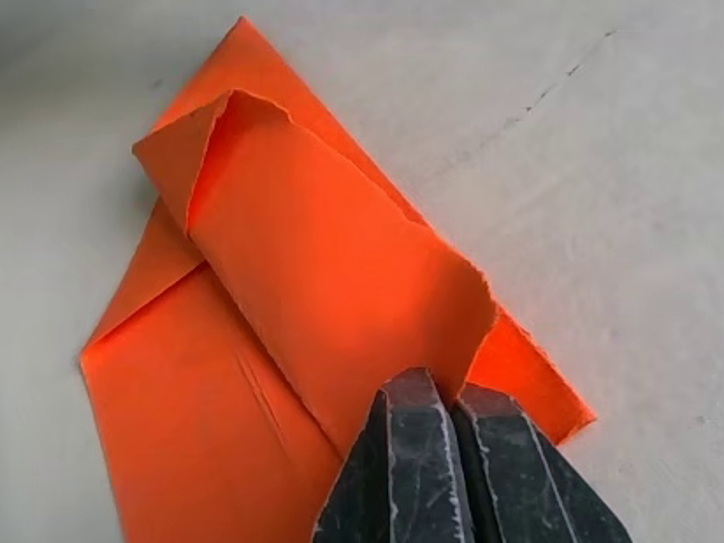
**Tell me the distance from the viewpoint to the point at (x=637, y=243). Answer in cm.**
11.4 cm

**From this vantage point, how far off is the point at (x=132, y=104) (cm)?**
19.2 cm

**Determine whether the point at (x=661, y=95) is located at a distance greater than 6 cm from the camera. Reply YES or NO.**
YES

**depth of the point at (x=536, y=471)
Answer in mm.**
71 mm

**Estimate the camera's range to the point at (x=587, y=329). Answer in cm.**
10.9 cm

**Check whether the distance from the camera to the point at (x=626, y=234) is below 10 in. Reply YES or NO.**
YES

